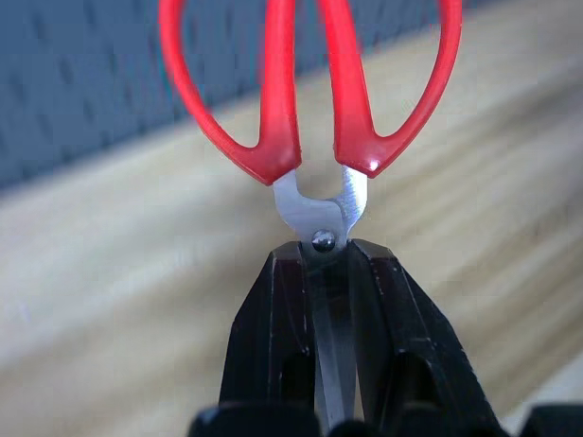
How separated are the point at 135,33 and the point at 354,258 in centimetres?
18.3

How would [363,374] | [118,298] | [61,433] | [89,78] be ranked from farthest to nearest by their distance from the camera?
[89,78] > [118,298] > [61,433] > [363,374]

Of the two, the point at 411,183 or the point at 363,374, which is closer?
the point at 363,374

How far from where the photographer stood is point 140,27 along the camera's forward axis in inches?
7.87

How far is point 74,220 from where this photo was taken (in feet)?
0.68

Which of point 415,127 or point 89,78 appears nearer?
point 415,127

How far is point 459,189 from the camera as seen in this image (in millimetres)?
212

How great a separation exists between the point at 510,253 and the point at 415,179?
64 millimetres

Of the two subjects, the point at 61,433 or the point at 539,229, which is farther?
the point at 539,229

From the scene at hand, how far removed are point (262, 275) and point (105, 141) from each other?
196 mm

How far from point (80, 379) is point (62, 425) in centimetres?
1.7

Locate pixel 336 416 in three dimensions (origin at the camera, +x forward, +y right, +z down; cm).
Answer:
(9.3, 1.1, 5.0)

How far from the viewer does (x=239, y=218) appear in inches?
8.04

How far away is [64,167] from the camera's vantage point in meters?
0.23

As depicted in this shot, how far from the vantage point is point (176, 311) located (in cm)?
17.4

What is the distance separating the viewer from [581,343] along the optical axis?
0.533ft

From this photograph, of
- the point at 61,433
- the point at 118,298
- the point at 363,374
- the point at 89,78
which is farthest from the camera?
the point at 89,78

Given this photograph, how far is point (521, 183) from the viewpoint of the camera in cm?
21.4

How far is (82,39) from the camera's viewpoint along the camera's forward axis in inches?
7.44

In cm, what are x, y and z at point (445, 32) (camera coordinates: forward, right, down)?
(9.6, 4.0, -4.8)

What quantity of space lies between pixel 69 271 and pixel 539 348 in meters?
0.23

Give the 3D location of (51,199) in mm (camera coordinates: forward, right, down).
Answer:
(217, -139, -11)

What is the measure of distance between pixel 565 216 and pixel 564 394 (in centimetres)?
9.6
